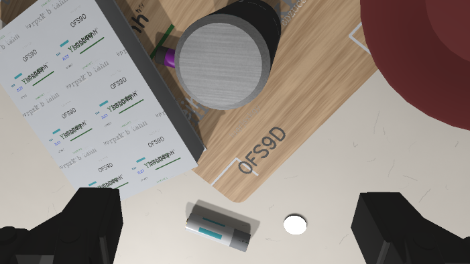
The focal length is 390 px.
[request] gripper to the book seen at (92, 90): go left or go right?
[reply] Left
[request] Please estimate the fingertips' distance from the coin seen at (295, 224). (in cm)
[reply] 29.4 cm
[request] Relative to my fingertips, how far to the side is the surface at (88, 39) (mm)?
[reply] 110 mm left
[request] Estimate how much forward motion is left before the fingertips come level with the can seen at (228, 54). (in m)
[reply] 0.109 m
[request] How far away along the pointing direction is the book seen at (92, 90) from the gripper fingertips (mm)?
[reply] 225 mm
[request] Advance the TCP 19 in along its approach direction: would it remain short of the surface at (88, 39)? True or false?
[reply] False
